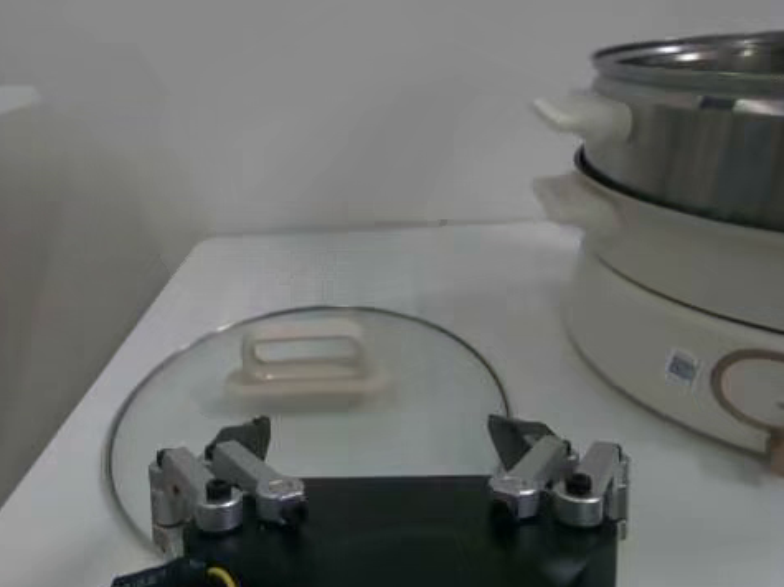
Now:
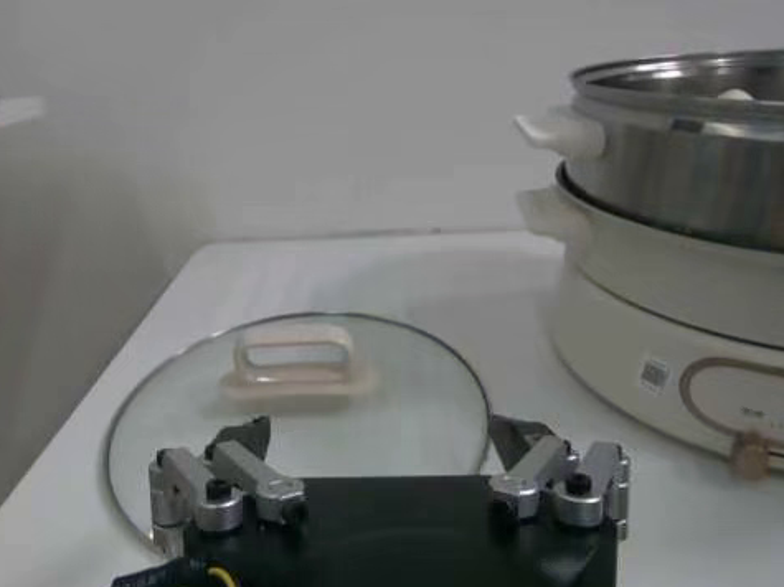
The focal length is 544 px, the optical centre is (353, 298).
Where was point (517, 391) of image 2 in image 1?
[537, 387]
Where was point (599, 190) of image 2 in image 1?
[623, 174]
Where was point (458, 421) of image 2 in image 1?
[474, 417]
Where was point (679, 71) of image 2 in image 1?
[703, 53]
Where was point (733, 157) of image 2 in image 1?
[767, 136]
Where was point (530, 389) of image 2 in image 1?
[548, 384]
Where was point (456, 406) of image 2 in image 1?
[472, 402]
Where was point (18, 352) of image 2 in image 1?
[16, 349]
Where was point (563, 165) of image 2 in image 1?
[582, 150]
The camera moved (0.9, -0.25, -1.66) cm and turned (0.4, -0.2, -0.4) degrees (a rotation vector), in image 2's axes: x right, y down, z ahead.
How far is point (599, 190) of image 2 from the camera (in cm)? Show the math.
Same point in image 1: (623, 174)
Lens distortion: small
Without the rotation = (623, 174) rotated by (-0.4, 0.2, 0.4) degrees = (626, 180)
Shift in x = 626 - 599 = 27 px
Pixels from centre = 626 - 353 = 273 px
Depth = (focal length · move right - pixels from centre · move ahead) / shift = (544 · 0.9 - 273 · (-1.66)) / 27 = (489.6 - (-453.18)) / 27 = 942.78 / 27 = 34.9 cm
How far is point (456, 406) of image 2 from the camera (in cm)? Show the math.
Same point in image 1: (472, 402)
Lens distortion: small
Without the rotation = (472, 402) rotated by (-0.4, 0.2, 0.4) degrees = (473, 407)
Shift in x = 473 - 456 = 17 px
Pixels from centre = 473 - 353 = 120 px
Depth = (focal length · move right - pixels from centre · move ahead) / shift = (544 · 0.9 - 120 · (-1.66)) / 17 = (489.6 - (-199.2)) / 17 = 688.8 / 17 = 40.5 cm
